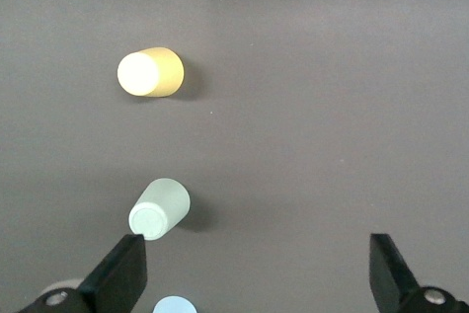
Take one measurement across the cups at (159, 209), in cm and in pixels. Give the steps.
Real size ≈ 6.6 cm
Edge pixels: (140, 197), (178, 222)
Apparent size = √((178 - 140)² + (222 - 197)²) = 45 px
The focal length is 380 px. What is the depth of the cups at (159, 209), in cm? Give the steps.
Distance = focal length · real size / apparent size = 380 · 6.6 / 45 = 55.7 cm
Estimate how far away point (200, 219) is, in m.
0.619
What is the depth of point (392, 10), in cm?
56.5
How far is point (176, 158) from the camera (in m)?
0.606
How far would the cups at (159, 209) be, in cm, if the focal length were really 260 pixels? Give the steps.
Distance = focal length · real size / apparent size = 260 · 6.6 / 45 = 38.1 cm
